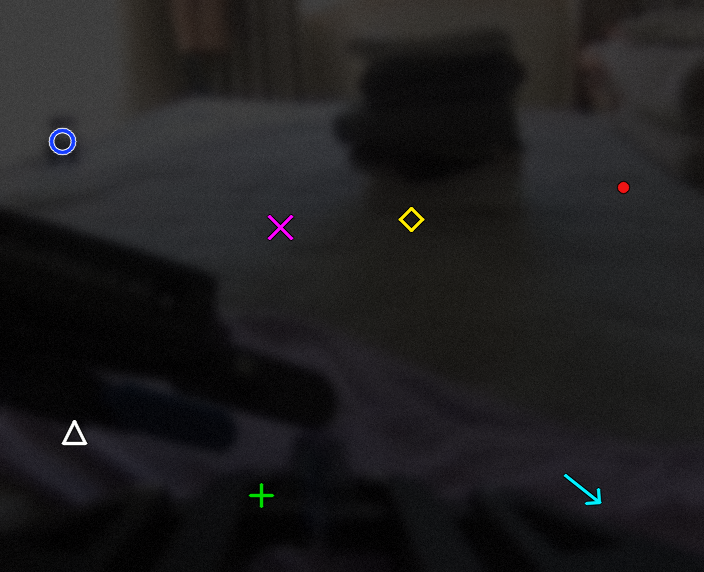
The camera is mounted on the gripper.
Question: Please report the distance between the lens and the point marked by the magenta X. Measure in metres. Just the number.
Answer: 0.518

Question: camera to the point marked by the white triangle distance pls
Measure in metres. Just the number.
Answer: 0.220

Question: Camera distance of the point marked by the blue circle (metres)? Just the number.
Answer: 1.064

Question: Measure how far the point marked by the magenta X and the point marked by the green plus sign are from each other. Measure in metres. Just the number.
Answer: 0.441

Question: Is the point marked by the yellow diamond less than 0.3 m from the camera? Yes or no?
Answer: No

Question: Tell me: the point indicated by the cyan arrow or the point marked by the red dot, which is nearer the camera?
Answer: point indicated by the cyan arrow

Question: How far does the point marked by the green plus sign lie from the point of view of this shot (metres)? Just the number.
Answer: 0.092

